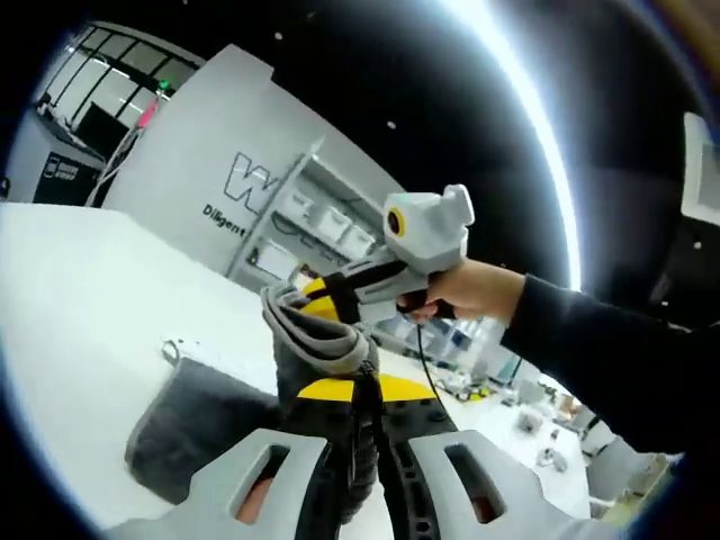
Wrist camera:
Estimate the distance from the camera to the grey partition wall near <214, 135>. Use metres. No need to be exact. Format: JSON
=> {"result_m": 1.8}
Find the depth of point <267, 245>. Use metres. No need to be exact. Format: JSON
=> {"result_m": 2.1}
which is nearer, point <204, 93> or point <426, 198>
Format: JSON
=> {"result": "point <426, 198>"}
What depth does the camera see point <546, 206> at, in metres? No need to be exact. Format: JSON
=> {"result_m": 2.3}
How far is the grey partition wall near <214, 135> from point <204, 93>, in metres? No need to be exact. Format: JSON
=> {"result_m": 0.6}
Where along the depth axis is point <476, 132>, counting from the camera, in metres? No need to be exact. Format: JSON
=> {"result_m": 2.0}
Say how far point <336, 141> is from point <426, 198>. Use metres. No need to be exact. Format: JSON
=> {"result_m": 2.9}
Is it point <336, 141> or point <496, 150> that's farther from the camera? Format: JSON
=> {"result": "point <336, 141>"}
